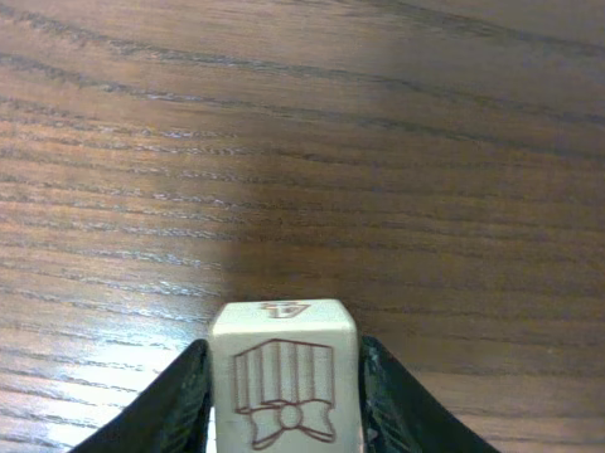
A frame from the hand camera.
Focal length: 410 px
<question>What distance is there between pixel [161, 417] and pixel [90, 381], in inches? Return JSON.</question>
<answer>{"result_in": 2.7}</answer>
<question>Need depth of pixel [161, 417] from the camera. Answer in inches. Return JSON.</question>
<answer>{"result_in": 2.4}</answer>
<question>Tell me how far into the scene pixel [451, 19] sits, measured from the camera. Answer in inches. Return JSON.</question>
<answer>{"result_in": 4.6}</answer>
<question>How distant is pixel [329, 288] from pixel [120, 268], in inches? Return JSON.</question>
<answer>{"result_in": 2.3}</answer>
<question>Give me the range from the camera to pixel [90, 381]. Answer in inches. Return JSON.</question>
<answer>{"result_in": 4.4}</answer>
<question>Say the depth of pixel [526, 394]. Answer in inches. Return JSON.</question>
<answer>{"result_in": 4.7}</answer>
